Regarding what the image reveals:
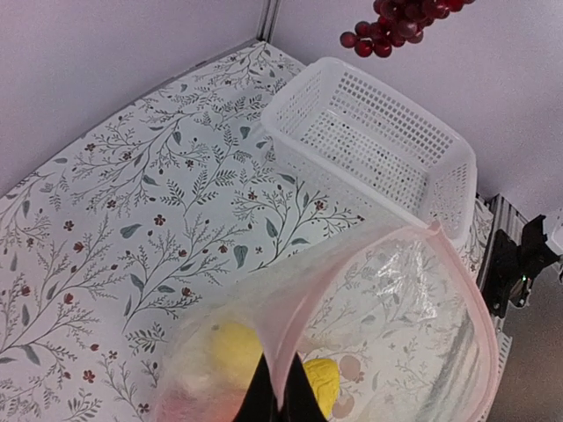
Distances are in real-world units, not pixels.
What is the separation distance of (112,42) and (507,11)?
0.696 meters

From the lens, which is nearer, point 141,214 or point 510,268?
point 141,214

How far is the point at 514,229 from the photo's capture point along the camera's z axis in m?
0.562

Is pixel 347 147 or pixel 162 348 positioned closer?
pixel 162 348

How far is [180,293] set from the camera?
361 millimetres

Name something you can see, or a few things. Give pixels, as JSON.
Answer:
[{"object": "white mesh basket", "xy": [369, 149]}, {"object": "zip-top bag", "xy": [396, 308]}]

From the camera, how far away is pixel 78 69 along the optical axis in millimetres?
365

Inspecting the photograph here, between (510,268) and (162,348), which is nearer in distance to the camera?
(162,348)

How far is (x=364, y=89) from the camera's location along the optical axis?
0.529m

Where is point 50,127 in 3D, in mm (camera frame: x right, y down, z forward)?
(-377, -133, 385)

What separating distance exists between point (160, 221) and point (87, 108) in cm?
25.8

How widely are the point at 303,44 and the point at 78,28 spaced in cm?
53.1

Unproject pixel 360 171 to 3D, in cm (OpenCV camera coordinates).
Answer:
(14.7, -6.4, 52.5)

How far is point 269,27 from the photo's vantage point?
68.9 centimetres

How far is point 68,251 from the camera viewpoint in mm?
346

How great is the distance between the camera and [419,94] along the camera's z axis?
59.4cm

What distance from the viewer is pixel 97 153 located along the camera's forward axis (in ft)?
1.411

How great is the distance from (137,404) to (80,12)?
527 millimetres
